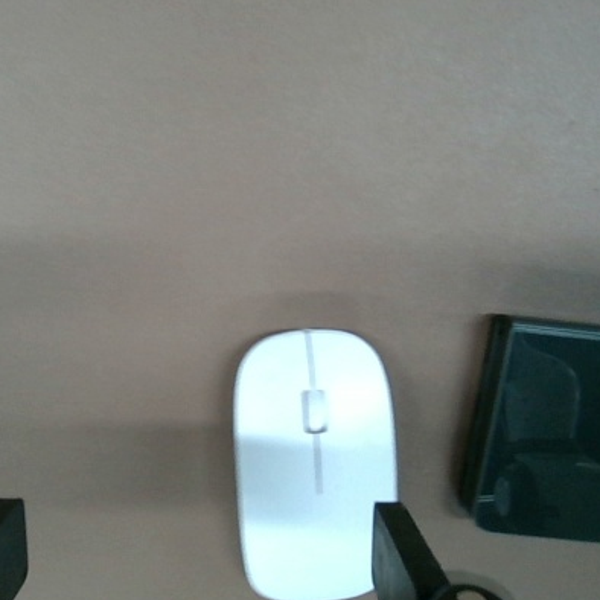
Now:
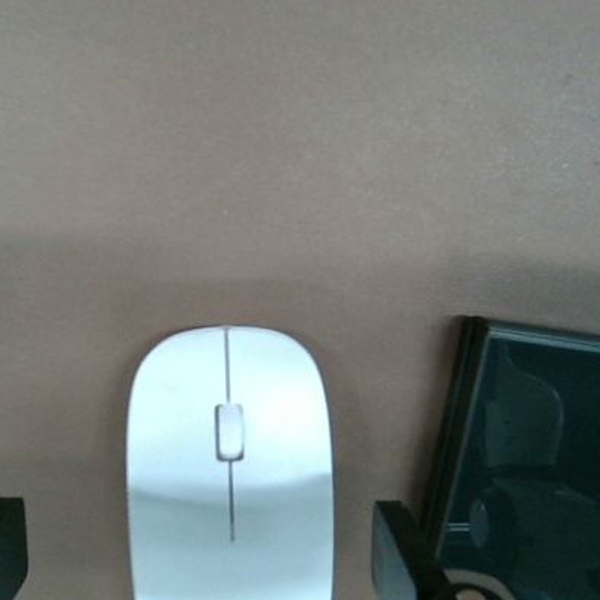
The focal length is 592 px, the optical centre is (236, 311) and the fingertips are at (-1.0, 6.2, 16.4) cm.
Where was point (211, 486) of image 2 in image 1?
[301, 451]
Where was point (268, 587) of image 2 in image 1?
[346, 527]
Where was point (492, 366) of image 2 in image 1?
[516, 355]
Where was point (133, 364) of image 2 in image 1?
[234, 358]
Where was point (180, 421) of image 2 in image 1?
[275, 402]
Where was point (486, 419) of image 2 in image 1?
[510, 401]
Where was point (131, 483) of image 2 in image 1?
[239, 447]
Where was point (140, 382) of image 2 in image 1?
[243, 374]
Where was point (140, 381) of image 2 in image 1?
[243, 373]
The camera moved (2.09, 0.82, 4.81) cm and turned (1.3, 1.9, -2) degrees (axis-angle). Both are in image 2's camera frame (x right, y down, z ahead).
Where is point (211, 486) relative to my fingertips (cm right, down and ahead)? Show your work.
In image 1: (301, 451)
Lens distortion: small
Corrected for the turn = (301, 451) rotated by (-1.3, -1.9, 2) degrees = (276, 467)
Shift in x = 276 − 211 = 65 px
Pixels from centre = 276 − 236 = 40 px
Depth = (focal length × move right − pixels from centre × move ahead) ÷ shift = (592 × 2.09 − 40 × 4.81) ÷ 65 = (1237.28 − 192.4) ÷ 65 = 1044.88 ÷ 65 = 16.1 cm
Right of the camera = (x − centre x) × depth ÷ focal length = (211 − 236) × 16.1 ÷ 592 = -0.7 cm
Down from the camera = (y − centre y) × depth ÷ focal length = (486 − 311) × 16.1 ÷ 592 = 4.8 cm
From the fingertips = (right, down, depth) − fingertips = (-0.7, 4.8, 16.1) − (-1.0, 6.2, 16.4) = (0.3, -1.4, -0.3) cm
If I closed now, would that point be between the fingertips? maybe
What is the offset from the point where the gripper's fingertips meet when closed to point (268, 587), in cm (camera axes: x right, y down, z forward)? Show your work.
In image 1: (346, 527)
Lens distortion: small
Corrected for the turn = (346, 527) rotated by (-1.3, -1.9, 2) degrees = (319, 545)
Shift in x = 319 − 268 = 51 px
Pixels from centre = 319 − 236 = 83 px
Depth = (focal length × move right − pixels from centre × move ahead) ÷ shift = (592 × 2.09 − 83 × 4.81) ÷ 51 = (1237.28 − 399.23) ÷ 51 = 838.05 ÷ 51 = 16.4 cm
Right of the camera = (x − centre x) × depth ÷ focal length = (268 − 236) × 16.4 ÷ 592 = 0.9 cm
Down from the camera = (y − centre y) × depth ÷ focal length = (587 − 311) × 16.4 ÷ 592 = 7.6 cm
From the fingertips = (right, down, depth) − fingertips = (0.9, 7.6, 16.4) − (-1.0, 6.2, 16.4) = (1.9, 1.4, 0.0) cm
If I closed now, would that point be between the fingertips? maybe
